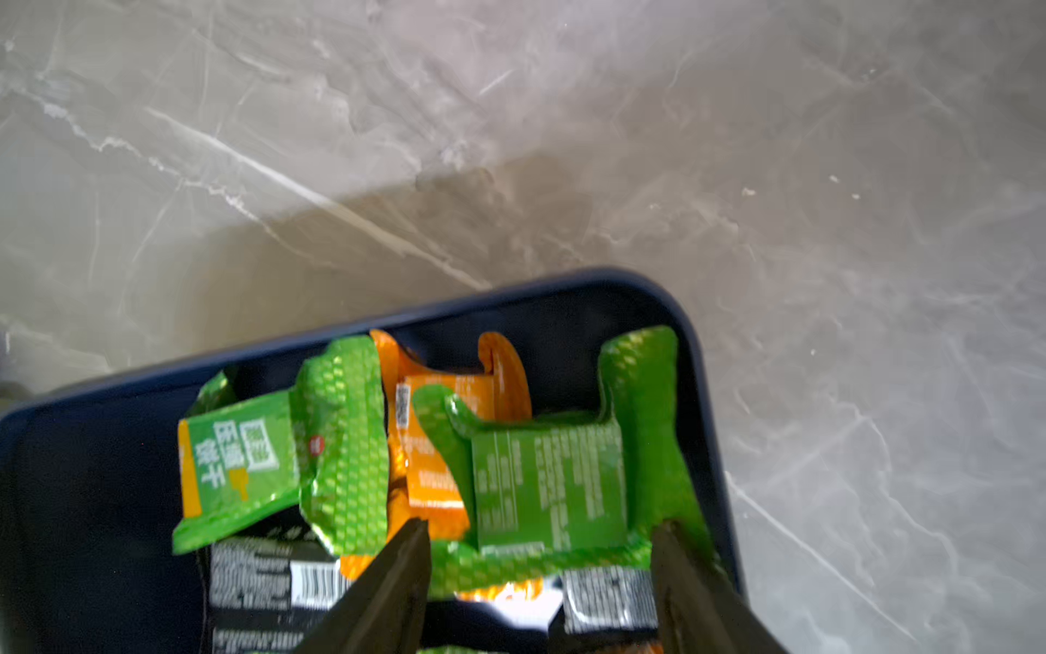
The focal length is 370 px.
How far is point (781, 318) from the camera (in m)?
0.133
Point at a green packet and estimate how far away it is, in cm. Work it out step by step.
Location: (270, 453)
Edge pixels: (179, 444), (386, 445)
Span in pixels = sqrt((386 - 179)^2 + (445 - 444)^2) = 207 px
Physical span: about 7.0 cm
Distance from the camera = focal length * physical span / span in pixels = 370 * 7.0 / 207 = 12.5 cm
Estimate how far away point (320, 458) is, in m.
0.123
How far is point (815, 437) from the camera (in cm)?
13.3
